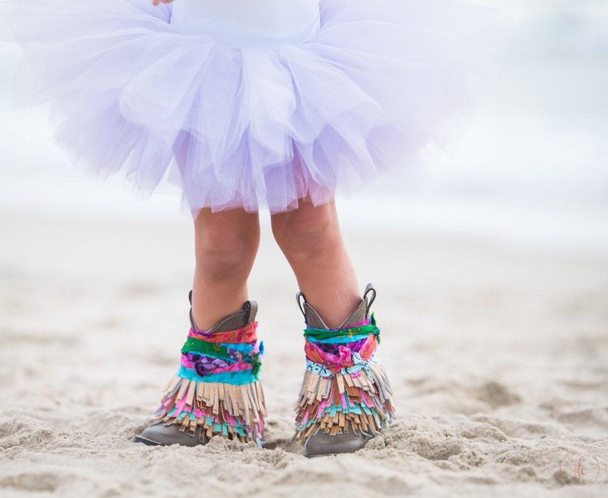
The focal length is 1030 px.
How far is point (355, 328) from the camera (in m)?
1.109
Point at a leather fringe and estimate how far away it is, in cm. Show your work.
Location: (214, 408)
Edges: (162, 401), (265, 416)
Span in the image = sqrt((265 - 162)**2 + (416 - 401)**2) = 104 px
True span ~ 11.6 cm
Distance from the camera = focal length * true span / span in the image = 1030 * 11.6 / 104 = 114.9 cm
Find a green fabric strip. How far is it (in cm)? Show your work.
Location: (342, 331)
Edges: (304, 335), (377, 328)
Span in the image = sqrt((377 - 304)**2 + (335 - 328)**2) = 73 px
True span ~ 8.0 cm
Distance from the camera = focal length * true span / span in the image = 1030 * 8.0 / 73 = 112.9 cm
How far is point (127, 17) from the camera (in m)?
1.103
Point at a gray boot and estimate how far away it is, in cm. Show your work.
Location: (342, 382)
Edges: (337, 453), (368, 285)
Span in the image = sqrt((368 - 337)**2 + (453 - 285)**2) = 171 px
True span ~ 18.4 cm
Distance from the camera = focal length * true span / span in the image = 1030 * 18.4 / 171 = 110.8 cm
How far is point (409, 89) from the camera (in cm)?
105.6
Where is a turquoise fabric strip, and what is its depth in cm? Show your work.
Location: (219, 377)
Edges: (176, 374), (257, 378)
Span in the image = sqrt((257 - 176)**2 + (378 - 374)**2) = 81 px
True span ~ 9.0 cm
Distance from the camera = focal length * true span / span in the image = 1030 * 9.0 / 81 = 114.4 cm
